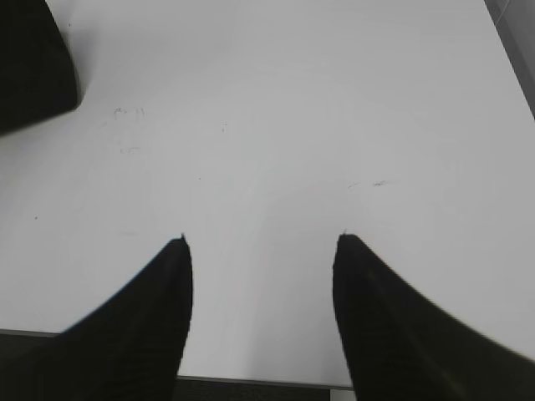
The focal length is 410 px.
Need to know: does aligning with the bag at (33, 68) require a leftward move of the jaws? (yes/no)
yes
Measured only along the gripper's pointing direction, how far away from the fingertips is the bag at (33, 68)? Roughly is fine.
32cm
